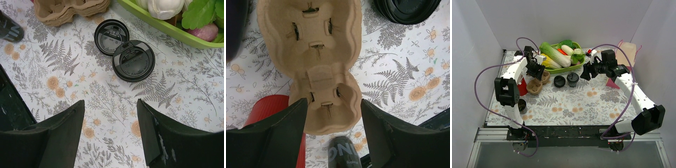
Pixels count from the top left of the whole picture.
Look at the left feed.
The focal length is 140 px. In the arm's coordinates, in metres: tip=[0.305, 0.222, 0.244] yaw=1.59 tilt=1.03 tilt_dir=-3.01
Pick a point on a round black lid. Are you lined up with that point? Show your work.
Round black lid: at (133, 61)
Where the gripper would land if lowered straight down: (128, 105)
Error right in the image ≈ 0.022 m
Error up in the image ≈ 0.087 m
Image right, in the arm's axes = (cos(yaw), sin(yaw)) = (cos(1.59), sin(1.59)) = (-0.019, 1.000)
Image up, in the arm's axes = (-sin(yaw), cos(yaw)) = (-1.000, -0.019)
Move = error right × image right + error up × image up = 0.022 × (-0.019, 1.000) + 0.087 × (-1.000, -0.019) = (-0.087, 0.020) m
Target = tip + move = (0.305, 0.222) + (-0.087, 0.020) = (0.218, 0.242) m
Length of the move = √((-0.087)² + 0.020²) = 0.089 m
Lined up (within 0.02 m)? 0.089 ≥ 0.02, so no
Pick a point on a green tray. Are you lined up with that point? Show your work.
Green tray: at (164, 29)
Where the gripper would land if lowered straight down: (128, 105)
Error right in the image ≈ 0.097 m
Error up in the image ≈ 0.180 m
Image right, in the arm's axes = (cos(yaw), sin(yaw)) = (cos(1.59), sin(1.59)) = (-0.019, 1.000)
Image up, in the arm's axes = (-sin(yaw), cos(yaw)) = (-1.000, -0.019)
Move = error right × image right + error up × image up = 0.097 × (-0.019, 1.000) + 0.180 × (-1.000, -0.019) = (-0.182, 0.094) m
Target = tip + move = (0.305, 0.222) + (-0.182, 0.094) = (0.123, 0.316) m
Length of the move = √((-0.182)² + 0.094²) = 0.205 m
Lined up (within 0.02 m)? 0.205 ≥ 0.02, so no
